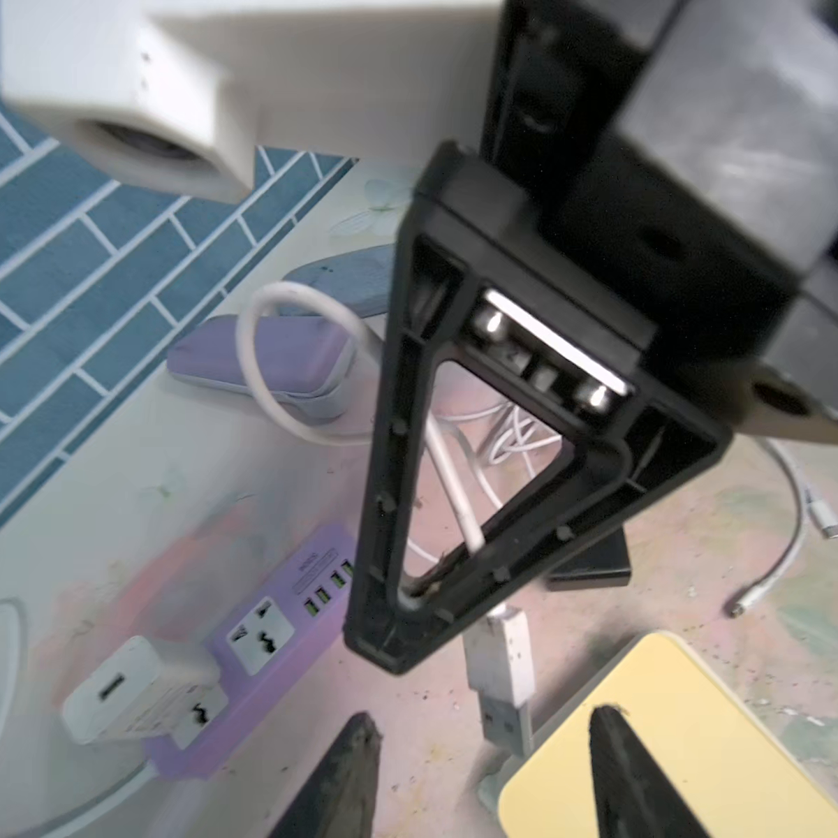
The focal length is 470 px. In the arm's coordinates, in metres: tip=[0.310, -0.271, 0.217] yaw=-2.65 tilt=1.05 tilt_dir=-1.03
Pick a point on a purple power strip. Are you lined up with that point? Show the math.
Purple power strip: at (290, 586)
Going straight down, the gripper lands at: (487, 718)
Gap right in the picture ≈ -0.140 m
Gap up in the picture ≈ 0.086 m
Picture right, in the arm's axes = (cos(yaw), sin(yaw)) = (cos(-2.65), sin(-2.65)) = (-0.882, -0.472)
Picture up, in the arm's axes = (-sin(yaw), cos(yaw)) = (0.472, -0.882)
Move = gap right · picture right + gap up · picture up = -0.140 · (-0.882, -0.472) + 0.086 · (0.472, -0.882) = (0.164, -0.010) m
Target = tip + move = (0.310, -0.271) + (0.164, -0.010) = (0.474, -0.281) m
Length of the move = √(0.164² + (-0.010)²) = 0.164 m
Lined up (within 0.02 m)? 0.164 ≥ 0.02, so no
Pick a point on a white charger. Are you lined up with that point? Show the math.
White charger: at (137, 696)
Going straight down, the gripper lands at: (487, 718)
Gap right in the picture ≈ -0.182 m
Gap up in the picture ≈ 0.022 m
Picture right, in the arm's axes = (cos(yaw), sin(yaw)) = (cos(-2.65), sin(-2.65)) = (-0.882, -0.472)
Picture up, in the arm's axes = (-sin(yaw), cos(yaw)) = (0.472, -0.882)
Move = gap right · picture right + gap up · picture up = -0.182 · (-0.882, -0.472) + 0.022 · (0.472, -0.882) = (0.171, 0.067) m
Target = tip + move = (0.310, -0.271) + (0.171, 0.067) = (0.481, -0.204) m
Length of the move = √(0.171² + 0.067²) = 0.184 m
Lined up (within 0.02 m)? 0.184 ≥ 0.02, so no
